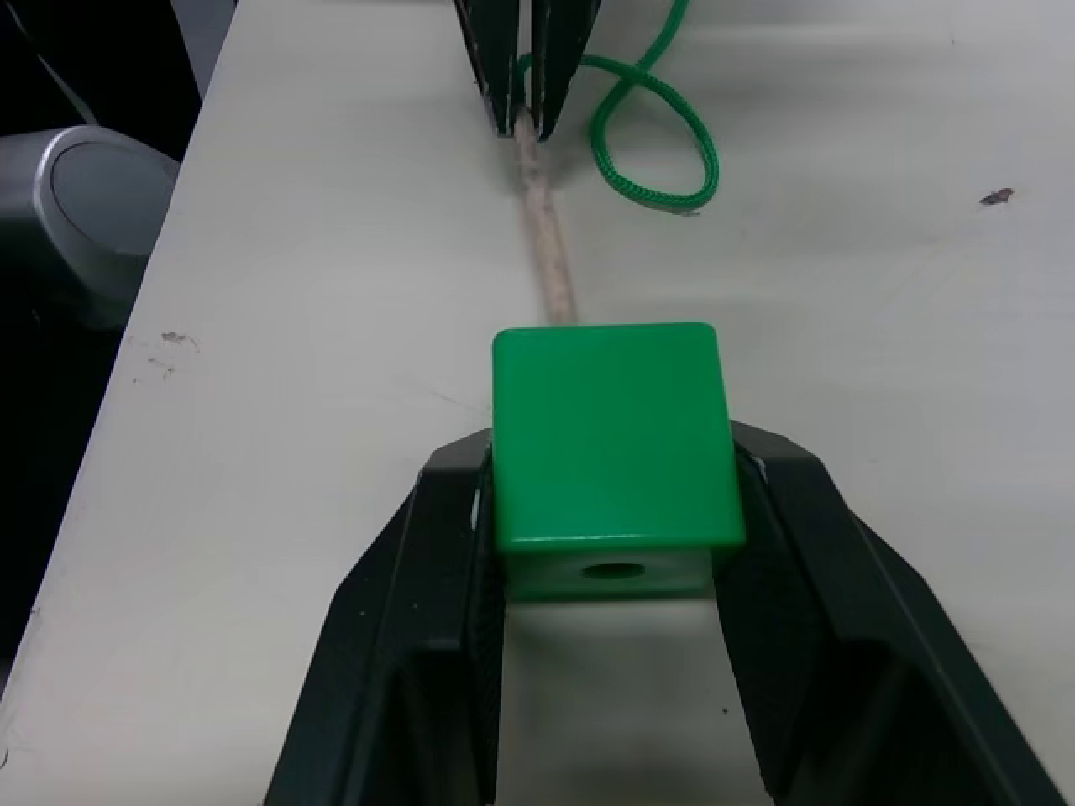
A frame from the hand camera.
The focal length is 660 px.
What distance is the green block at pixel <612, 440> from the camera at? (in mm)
roughly 77 millimeters
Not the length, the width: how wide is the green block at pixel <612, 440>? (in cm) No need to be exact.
roughly 3 centimeters
